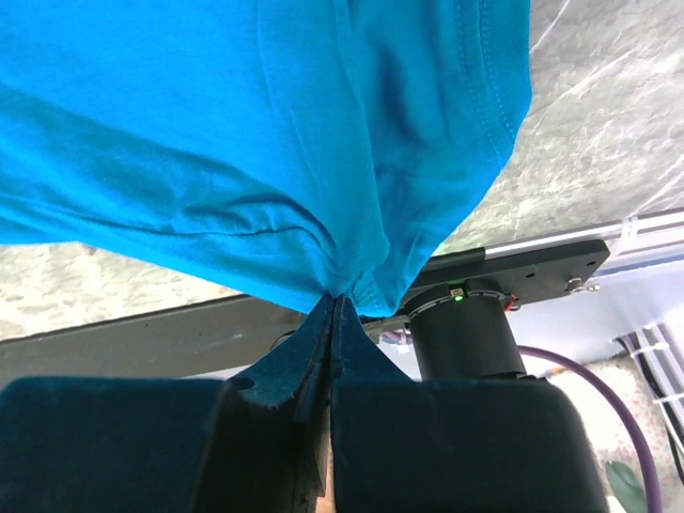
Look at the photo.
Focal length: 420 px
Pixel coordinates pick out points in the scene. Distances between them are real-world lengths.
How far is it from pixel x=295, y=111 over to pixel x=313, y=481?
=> roughly 10.2 cm
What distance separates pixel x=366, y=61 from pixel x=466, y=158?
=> It's about 5.1 cm.
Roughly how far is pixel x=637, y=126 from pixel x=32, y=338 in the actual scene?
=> 33.9 cm
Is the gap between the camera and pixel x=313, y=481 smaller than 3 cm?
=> No.
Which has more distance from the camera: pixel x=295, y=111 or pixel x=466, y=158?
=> Farther: pixel x=466, y=158
